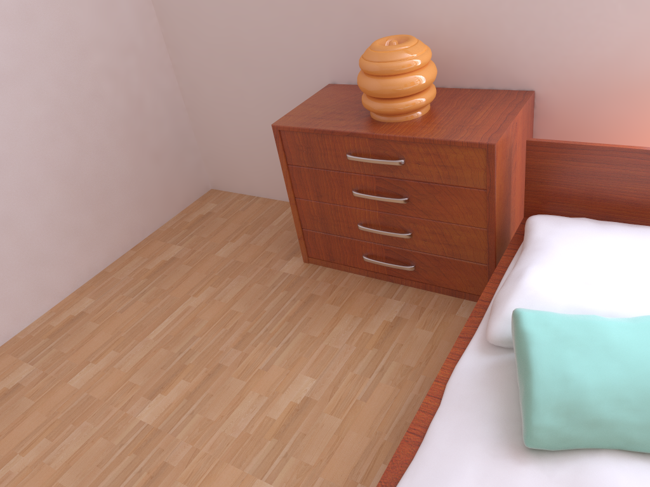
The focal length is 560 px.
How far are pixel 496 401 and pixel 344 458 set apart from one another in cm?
51

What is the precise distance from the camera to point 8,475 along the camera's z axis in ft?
5.60

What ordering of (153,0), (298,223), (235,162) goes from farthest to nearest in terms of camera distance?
(235,162)
(153,0)
(298,223)

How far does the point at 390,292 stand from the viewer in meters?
2.11

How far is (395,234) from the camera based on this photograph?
1986mm

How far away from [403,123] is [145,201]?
1446mm

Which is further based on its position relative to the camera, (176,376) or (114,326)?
(114,326)

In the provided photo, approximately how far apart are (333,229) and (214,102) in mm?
1000

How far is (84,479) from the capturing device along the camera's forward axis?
165 centimetres

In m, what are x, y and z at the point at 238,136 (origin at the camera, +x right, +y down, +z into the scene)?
(-0.42, -0.52, 2.75)

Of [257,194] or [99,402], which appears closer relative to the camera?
[99,402]

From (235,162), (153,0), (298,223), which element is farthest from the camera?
(235,162)

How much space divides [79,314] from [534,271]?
180 centimetres

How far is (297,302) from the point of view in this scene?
2.16 m

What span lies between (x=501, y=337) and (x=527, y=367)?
197 mm

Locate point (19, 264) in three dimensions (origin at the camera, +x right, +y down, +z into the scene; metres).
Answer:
(-1.22, 0.09, 2.25)

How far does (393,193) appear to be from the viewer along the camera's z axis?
1.92 m

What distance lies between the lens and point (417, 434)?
1.26 metres

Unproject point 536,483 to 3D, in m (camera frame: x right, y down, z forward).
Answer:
(0.41, 0.46, 1.08)

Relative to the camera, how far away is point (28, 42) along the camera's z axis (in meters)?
2.13

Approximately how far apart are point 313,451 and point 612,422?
2.67ft

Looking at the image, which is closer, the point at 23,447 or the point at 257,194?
the point at 23,447

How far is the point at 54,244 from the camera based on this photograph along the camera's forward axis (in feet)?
7.74
